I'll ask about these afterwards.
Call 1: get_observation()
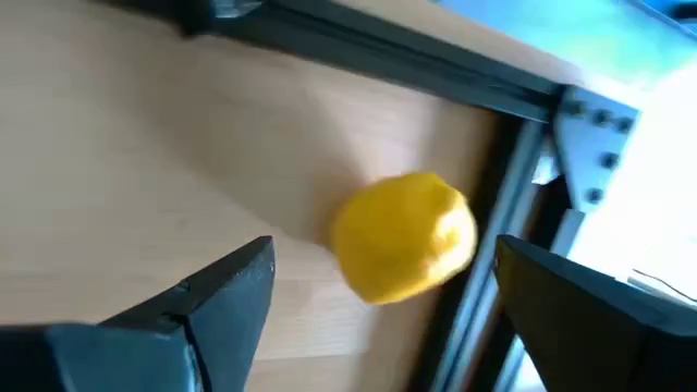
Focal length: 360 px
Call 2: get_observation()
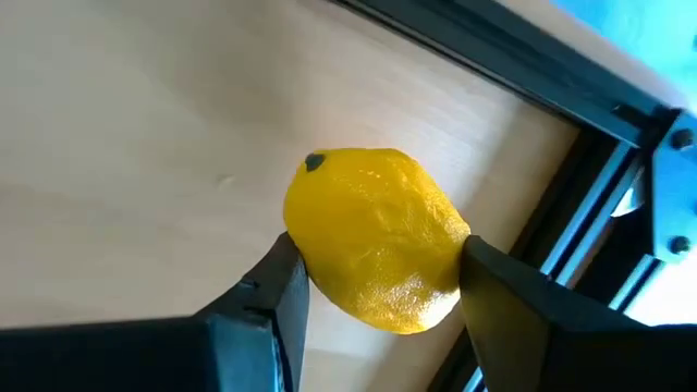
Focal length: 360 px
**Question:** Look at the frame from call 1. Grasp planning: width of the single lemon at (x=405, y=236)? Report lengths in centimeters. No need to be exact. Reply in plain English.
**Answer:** Something like 6 cm.

